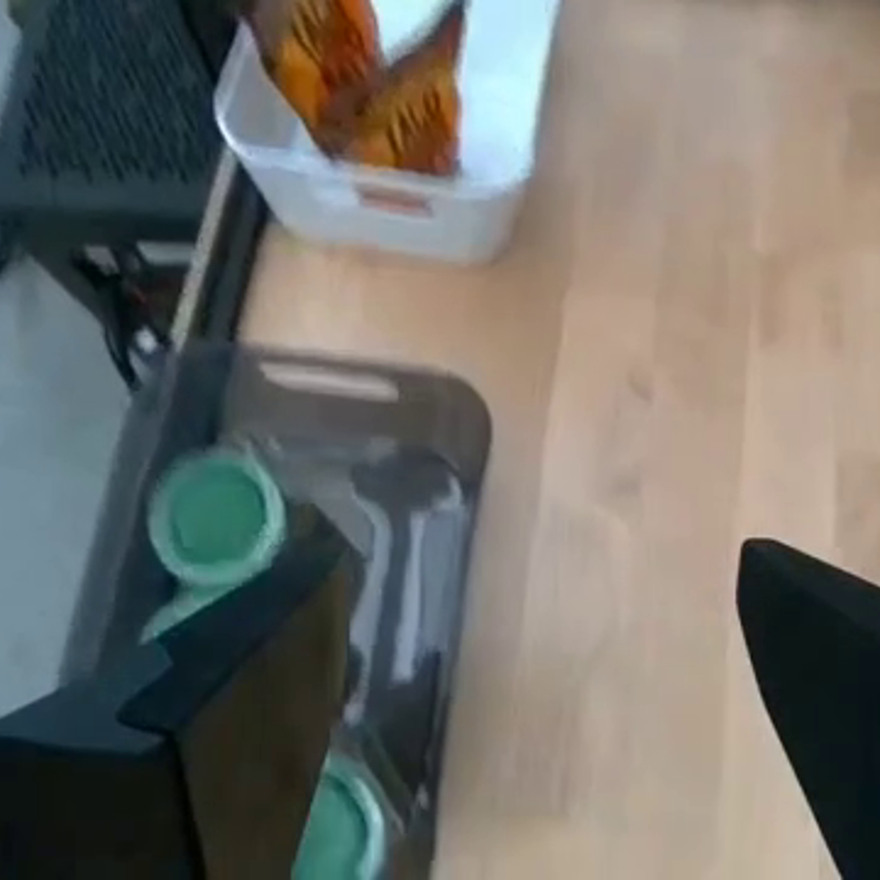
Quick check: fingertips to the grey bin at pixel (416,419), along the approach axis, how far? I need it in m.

0.23

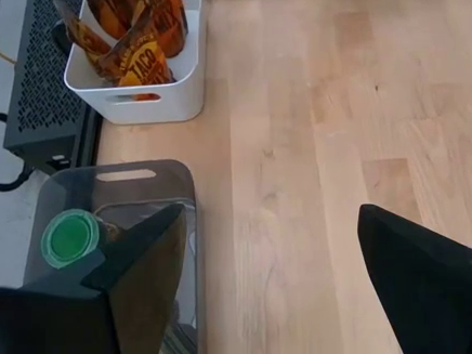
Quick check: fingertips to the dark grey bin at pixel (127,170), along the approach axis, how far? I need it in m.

0.20

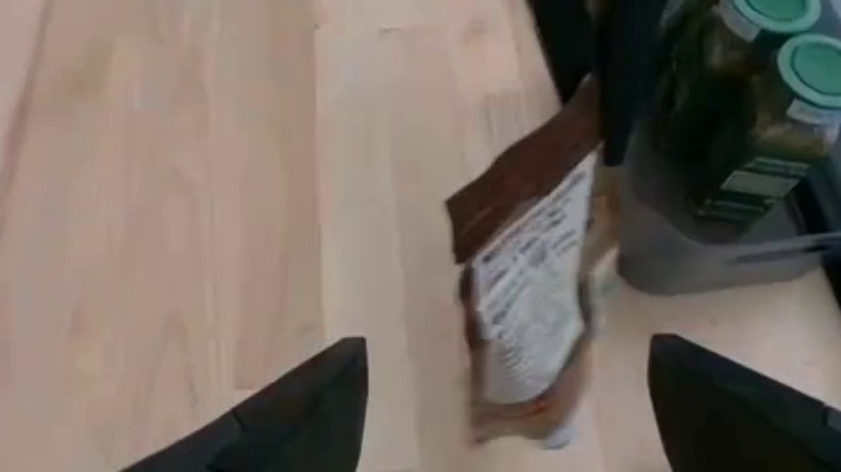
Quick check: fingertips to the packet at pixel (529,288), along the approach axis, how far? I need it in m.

0.02

